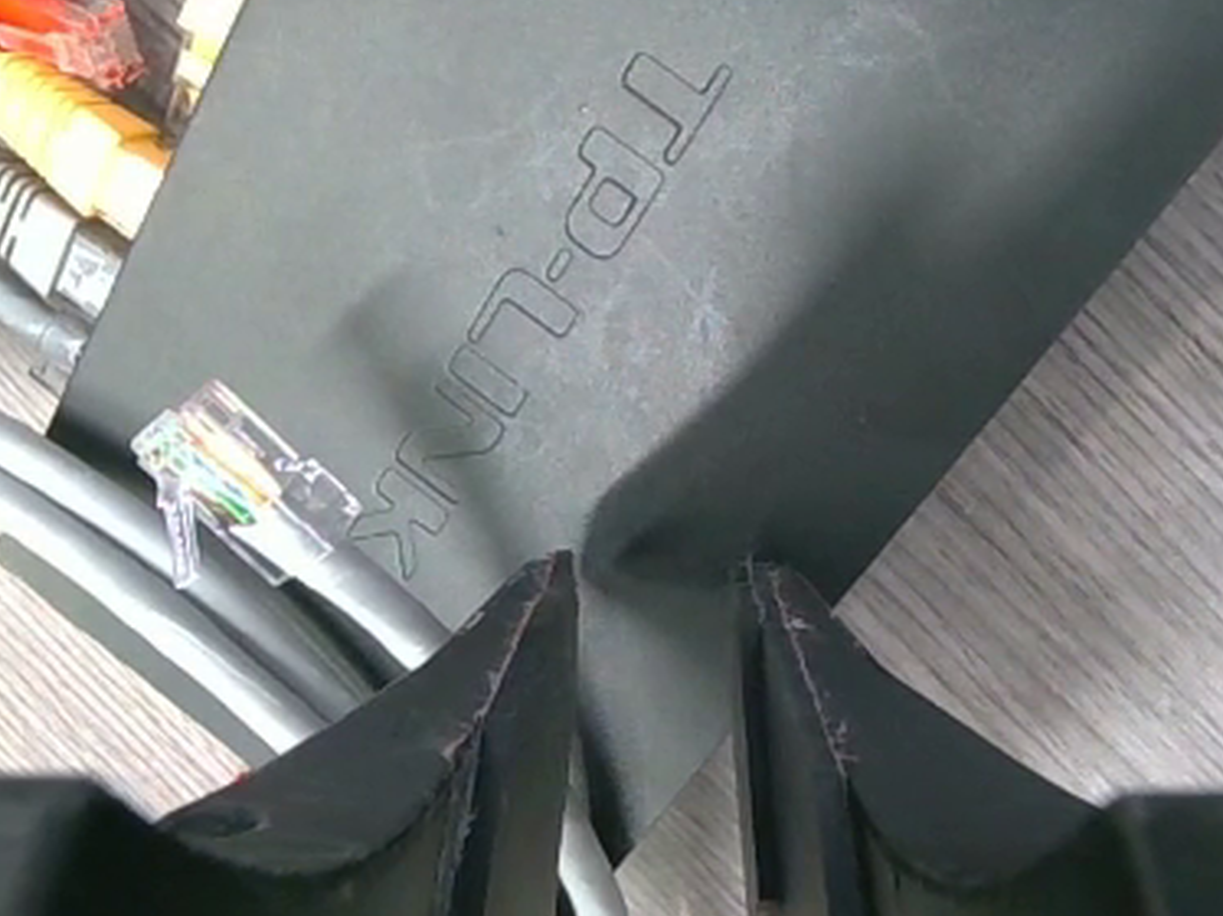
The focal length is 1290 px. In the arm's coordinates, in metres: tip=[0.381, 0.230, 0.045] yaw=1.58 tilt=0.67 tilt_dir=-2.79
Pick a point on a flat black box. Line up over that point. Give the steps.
Flat black box: pixel (707, 86)
Where the gripper would land: (673, 575)
Error right in the picture ≈ 0.005 m
Error up in the picture ≈ 0.057 m
Picture right, in the arm's axes = (cos(yaw), sin(yaw)) = (cos(1.58), sin(1.58)) = (-0.009, 1.000)
Picture up, in the arm's axes = (-sin(yaw), cos(yaw)) = (-1.000, -0.009)
Move = error right * picture right + error up * picture up = 0.005 * (-0.009, 1.000) + 0.057 * (-1.000, -0.009) = (-0.057, 0.004) m
Target = tip + move = (0.381, 0.230) + (-0.057, 0.004) = (0.324, 0.234) m
Distance to move = sqrt((-0.057)^2 + 0.004^2) = 0.057 m
Lined up to begin with (within 0.02 m)? 0.057 >= 0.02, so no
